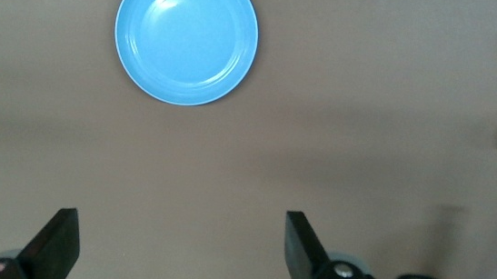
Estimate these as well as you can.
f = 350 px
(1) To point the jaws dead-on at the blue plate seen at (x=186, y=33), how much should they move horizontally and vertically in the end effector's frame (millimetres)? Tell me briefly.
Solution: It's 17 millimetres to the left and 103 millimetres up.
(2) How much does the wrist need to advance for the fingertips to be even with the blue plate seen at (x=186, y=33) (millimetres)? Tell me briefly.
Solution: About 360 millimetres, forward only.
